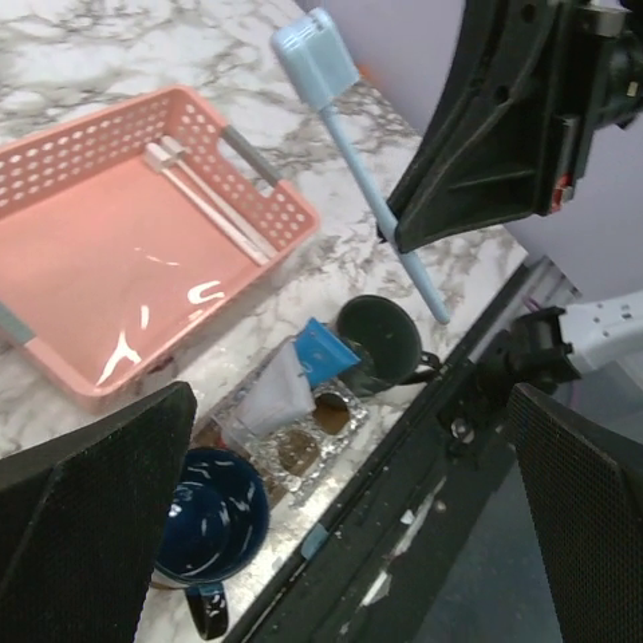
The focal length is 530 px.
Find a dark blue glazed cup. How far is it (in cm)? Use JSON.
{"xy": [216, 528], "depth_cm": 41.8}
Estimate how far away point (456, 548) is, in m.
0.559
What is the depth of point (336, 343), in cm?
37.8
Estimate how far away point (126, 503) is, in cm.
11.0
